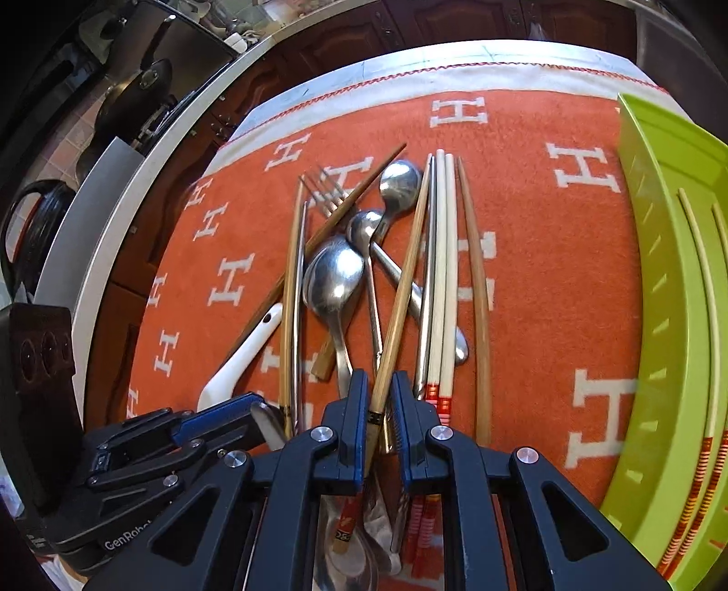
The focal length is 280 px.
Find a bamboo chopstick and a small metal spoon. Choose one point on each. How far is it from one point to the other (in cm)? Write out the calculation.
Bamboo chopstick: at (380, 390), depth ~ 11.9 cm
Small metal spoon: at (400, 179), depth ~ 15.8 cm
Offset across the image ~ 11.7 cm
Depth offset = 15.8 - 11.9 = 3.9 cm
Distance = sqrt(offset across the image**2 + depth offset**2) = sqrt(11.7**2 + 3.9**2) = 12.3 cm
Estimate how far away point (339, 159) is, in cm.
20.5
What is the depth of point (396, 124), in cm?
19.6
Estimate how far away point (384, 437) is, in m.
0.115
